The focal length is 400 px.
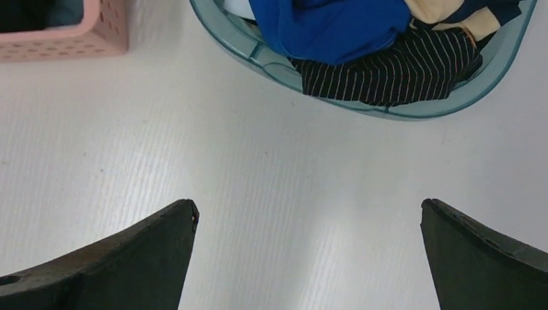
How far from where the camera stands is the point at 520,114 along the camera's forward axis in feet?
1.148

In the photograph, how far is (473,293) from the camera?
0.317 ft

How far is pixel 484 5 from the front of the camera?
258mm

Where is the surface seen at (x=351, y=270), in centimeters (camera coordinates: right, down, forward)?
(7.0, 10.5, 35.3)

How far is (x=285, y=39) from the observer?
9.36 inches

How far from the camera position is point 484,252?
90 mm

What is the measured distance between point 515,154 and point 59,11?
41.0 cm

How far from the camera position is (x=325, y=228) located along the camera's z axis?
1.165 ft

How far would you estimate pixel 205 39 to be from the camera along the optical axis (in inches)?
14.39

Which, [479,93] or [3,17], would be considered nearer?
[479,93]

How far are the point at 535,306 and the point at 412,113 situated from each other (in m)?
0.215

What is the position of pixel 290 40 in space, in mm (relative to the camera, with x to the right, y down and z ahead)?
(10, -68, 237)

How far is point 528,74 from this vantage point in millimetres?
351

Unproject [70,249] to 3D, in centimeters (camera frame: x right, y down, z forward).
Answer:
(-17.9, 8.4, 36.8)

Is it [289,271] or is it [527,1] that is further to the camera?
[289,271]

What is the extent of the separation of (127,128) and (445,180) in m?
0.290

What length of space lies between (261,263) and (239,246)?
24 mm

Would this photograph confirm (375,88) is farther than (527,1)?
No

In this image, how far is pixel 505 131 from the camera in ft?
1.148

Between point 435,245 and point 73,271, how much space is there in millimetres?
104

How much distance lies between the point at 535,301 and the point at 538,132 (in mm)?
346

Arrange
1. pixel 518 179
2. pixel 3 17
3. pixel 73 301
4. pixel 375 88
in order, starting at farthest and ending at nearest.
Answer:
pixel 518 179
pixel 3 17
pixel 375 88
pixel 73 301

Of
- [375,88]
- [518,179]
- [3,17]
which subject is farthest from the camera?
[518,179]
